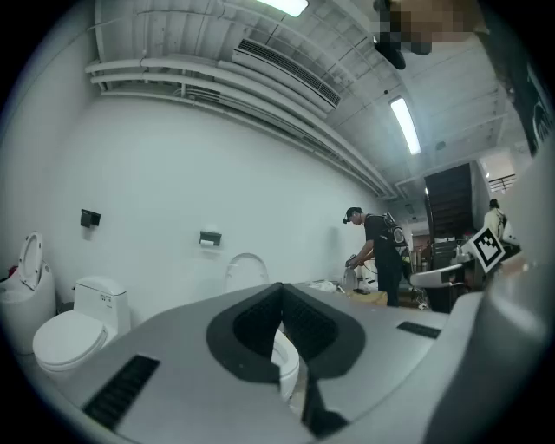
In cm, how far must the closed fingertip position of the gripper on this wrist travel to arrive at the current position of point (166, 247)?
116.8

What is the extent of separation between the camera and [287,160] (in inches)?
66.00

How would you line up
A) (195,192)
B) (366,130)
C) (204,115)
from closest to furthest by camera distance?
(195,192), (204,115), (366,130)

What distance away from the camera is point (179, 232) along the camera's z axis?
0.915 m

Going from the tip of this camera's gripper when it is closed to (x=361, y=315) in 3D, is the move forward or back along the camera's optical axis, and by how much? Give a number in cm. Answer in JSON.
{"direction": "back", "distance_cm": 6.1}

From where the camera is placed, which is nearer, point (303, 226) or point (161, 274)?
point (161, 274)

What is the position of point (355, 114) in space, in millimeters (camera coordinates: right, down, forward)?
(1157, -1612, 1491)

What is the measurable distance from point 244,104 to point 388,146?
2.613m

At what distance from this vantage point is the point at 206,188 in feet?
3.577

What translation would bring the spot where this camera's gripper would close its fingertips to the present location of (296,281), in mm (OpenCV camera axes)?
(187, 628, 1275)

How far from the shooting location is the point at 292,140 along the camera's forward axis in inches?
66.47

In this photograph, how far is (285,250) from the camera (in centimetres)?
139.2

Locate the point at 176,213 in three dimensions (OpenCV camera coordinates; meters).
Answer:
(-0.849, -0.059, 0.924)

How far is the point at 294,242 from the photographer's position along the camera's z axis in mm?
1470

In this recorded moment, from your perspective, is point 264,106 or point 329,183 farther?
point 329,183

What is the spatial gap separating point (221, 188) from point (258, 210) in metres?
0.423

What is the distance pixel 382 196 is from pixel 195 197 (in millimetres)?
4407

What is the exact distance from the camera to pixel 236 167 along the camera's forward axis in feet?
4.193

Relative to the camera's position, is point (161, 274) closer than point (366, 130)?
Yes

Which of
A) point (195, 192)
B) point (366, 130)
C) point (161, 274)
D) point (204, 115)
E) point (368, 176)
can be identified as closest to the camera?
point (161, 274)

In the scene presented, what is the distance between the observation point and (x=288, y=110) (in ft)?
4.271

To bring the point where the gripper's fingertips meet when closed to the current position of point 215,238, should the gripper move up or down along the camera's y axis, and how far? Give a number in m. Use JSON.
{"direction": "down", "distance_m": 0.088}

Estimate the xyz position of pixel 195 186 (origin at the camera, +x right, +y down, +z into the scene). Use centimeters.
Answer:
(-74.8, -31.5, 104.1)

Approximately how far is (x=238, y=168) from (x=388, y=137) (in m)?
2.582

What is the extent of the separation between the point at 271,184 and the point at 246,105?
106.0 centimetres

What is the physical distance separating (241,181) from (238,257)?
30.14 inches

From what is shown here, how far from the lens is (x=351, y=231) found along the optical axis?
216.4cm
